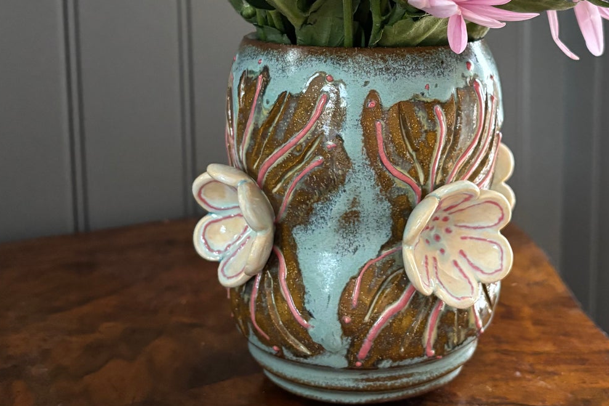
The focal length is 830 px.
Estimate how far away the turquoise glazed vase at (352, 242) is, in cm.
54.9
